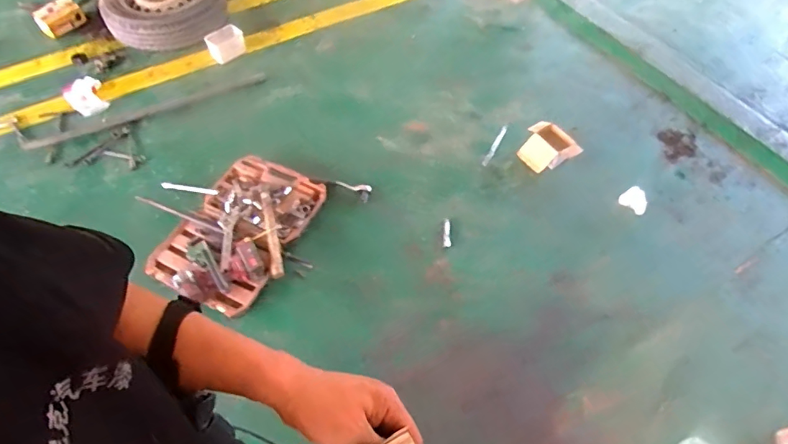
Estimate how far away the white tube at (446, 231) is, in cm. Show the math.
Opposite edges: (447, 218), (447, 248)
Real span ~ 10.5 cm
Span in pixels = 248 - 218 = 30 px
Focal length ~ 490 px
Depth = focal length * real span / span in pixels = 490 * 10.5 / 30 = 171.5 cm
